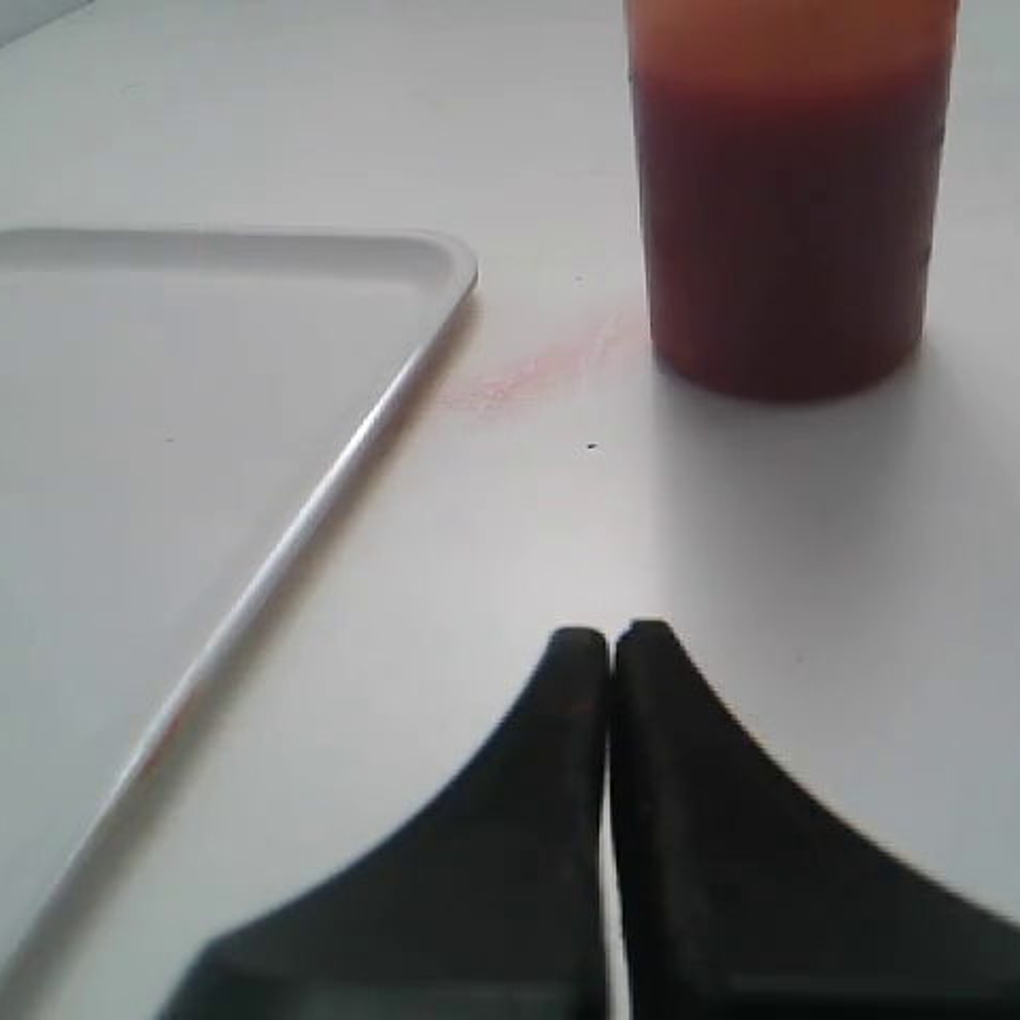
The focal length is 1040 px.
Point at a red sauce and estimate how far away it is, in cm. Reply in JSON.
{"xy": [787, 190], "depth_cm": 21.4}
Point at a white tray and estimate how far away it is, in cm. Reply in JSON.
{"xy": [154, 404], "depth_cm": 27.9}
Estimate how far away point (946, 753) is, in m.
0.174
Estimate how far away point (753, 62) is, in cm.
20.0
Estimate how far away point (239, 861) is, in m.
0.170
